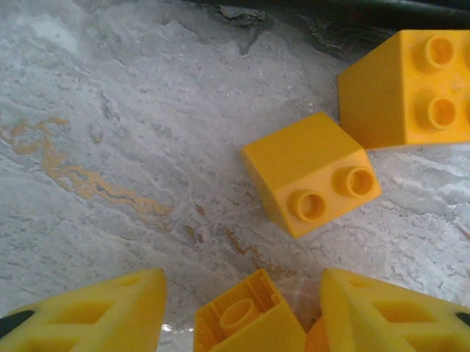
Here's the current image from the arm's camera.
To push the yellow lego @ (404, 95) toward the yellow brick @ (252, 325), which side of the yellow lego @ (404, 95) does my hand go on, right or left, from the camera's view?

right

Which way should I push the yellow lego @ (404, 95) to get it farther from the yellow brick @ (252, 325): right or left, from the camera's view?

right

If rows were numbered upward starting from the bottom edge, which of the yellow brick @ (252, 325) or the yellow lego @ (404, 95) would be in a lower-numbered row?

the yellow brick

